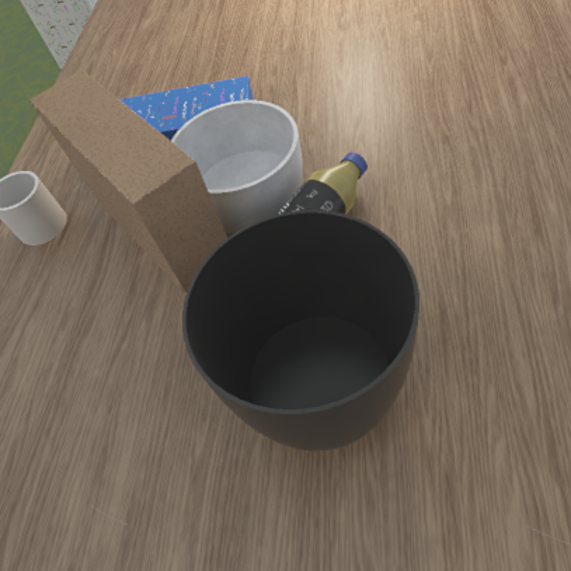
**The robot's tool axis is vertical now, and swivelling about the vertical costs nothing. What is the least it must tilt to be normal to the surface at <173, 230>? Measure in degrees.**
90 degrees

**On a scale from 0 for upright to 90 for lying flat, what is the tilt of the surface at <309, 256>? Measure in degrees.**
4 degrees

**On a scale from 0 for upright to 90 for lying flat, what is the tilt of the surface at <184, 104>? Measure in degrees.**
90 degrees

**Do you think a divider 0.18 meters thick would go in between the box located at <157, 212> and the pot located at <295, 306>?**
No

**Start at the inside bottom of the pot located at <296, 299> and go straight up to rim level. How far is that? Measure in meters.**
0.14 meters

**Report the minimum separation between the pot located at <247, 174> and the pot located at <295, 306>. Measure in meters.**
0.12 meters

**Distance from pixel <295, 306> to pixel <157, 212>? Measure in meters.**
0.16 meters

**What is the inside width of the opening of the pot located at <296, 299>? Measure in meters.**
0.17 meters

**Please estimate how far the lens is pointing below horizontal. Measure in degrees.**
54 degrees

